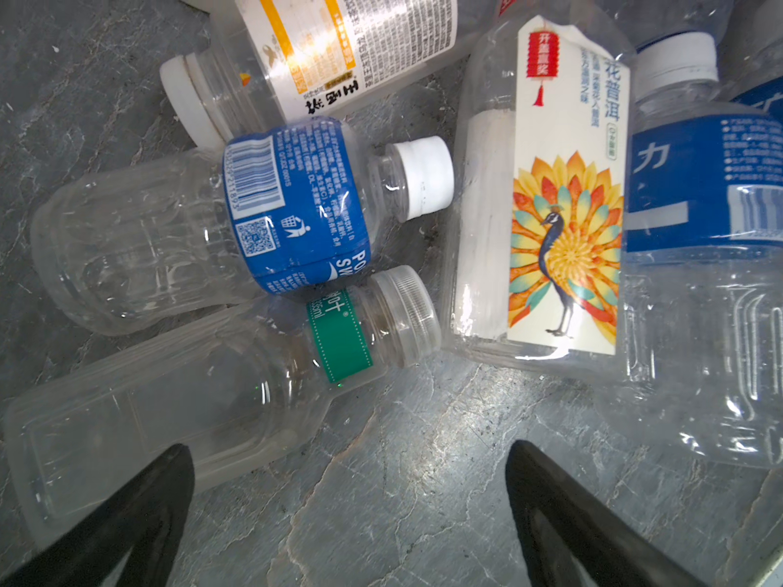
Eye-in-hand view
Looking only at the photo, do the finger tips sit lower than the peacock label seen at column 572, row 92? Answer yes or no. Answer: Yes.
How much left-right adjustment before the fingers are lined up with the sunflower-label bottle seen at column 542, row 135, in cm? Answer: Measured sideways from the fingers, the position of the sunflower-label bottle seen at column 542, row 135 is 7 centimeters right.
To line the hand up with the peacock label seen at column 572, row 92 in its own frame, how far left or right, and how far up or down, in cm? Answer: To center the peacock label seen at column 572, row 92 on the tool axis, the gripper moves 8 centimeters right and 9 centimeters up.
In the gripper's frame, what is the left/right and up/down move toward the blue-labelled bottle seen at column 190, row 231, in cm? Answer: To center the blue-labelled bottle seen at column 190, row 231 on the tool axis, the gripper moves 6 centimeters left and 5 centimeters up.
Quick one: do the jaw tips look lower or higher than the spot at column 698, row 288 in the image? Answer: In the image, the jaw tips appear lower than the spot at column 698, row 288.
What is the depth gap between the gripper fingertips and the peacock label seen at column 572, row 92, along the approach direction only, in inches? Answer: The peacock label seen at column 572, row 92 lies ahead of the gripper tips, along the gripper axis, by 3 inches.
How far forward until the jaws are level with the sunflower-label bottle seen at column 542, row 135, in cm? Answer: Measured along the approach axis, the fingertips are short of the sunflower-label bottle seen at column 542, row 135 by 6 centimeters.
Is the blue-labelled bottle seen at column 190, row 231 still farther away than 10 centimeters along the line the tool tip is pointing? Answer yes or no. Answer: No
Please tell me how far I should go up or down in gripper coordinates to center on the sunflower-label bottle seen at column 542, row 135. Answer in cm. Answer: The TCP, moving up or down in the gripper frame to center on the sunflower-label bottle seen at column 542, row 135, needs to go 8 centimeters up.
